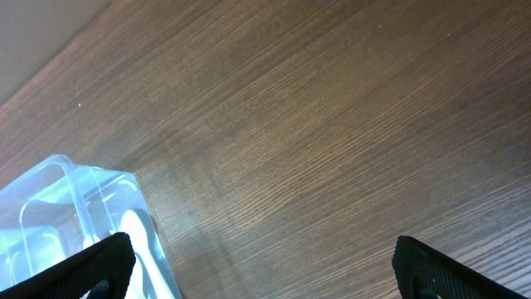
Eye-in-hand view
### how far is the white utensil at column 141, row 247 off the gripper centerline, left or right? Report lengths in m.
Left: 0.147 m

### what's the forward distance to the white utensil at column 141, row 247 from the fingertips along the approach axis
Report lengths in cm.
17.0 cm

